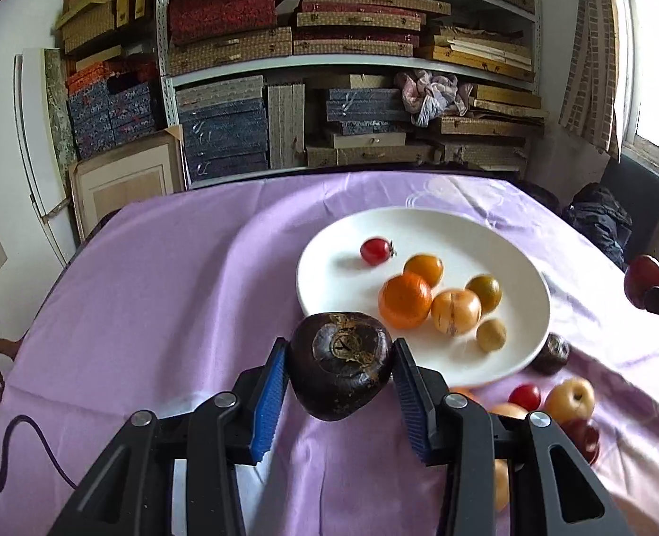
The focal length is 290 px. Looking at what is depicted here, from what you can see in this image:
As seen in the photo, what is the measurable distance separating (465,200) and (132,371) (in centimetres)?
55.2

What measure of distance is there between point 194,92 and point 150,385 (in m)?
1.251

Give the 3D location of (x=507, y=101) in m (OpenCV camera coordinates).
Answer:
(0.889, -0.847, 1.090)

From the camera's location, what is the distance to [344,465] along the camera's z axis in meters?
0.159

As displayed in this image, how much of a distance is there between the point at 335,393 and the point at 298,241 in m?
0.291

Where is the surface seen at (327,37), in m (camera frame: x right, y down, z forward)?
(-0.019, -0.980, 0.950)

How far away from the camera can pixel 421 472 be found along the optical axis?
0.151m

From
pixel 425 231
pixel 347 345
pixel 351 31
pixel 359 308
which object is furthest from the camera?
pixel 351 31

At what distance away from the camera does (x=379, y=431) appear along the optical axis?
0.177 metres

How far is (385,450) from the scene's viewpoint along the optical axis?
0.545 ft

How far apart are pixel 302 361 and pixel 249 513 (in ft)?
0.408

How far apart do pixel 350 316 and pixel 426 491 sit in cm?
13.6

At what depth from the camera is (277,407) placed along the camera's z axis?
0.093m

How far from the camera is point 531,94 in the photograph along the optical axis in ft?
3.559

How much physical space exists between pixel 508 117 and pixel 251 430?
163.1cm

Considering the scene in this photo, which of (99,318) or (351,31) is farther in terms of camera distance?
(351,31)

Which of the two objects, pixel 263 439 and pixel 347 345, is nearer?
pixel 263 439

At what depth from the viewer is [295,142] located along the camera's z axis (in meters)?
1.246

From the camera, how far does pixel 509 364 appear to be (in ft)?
0.602

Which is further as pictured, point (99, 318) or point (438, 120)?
point (438, 120)

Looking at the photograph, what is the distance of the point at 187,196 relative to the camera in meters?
0.531

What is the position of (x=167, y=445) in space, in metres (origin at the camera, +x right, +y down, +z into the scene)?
(-0.045, 0.048, 0.059)

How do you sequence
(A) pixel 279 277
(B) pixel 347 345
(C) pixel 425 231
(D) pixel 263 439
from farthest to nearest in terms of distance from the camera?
(C) pixel 425 231 > (A) pixel 279 277 > (B) pixel 347 345 > (D) pixel 263 439
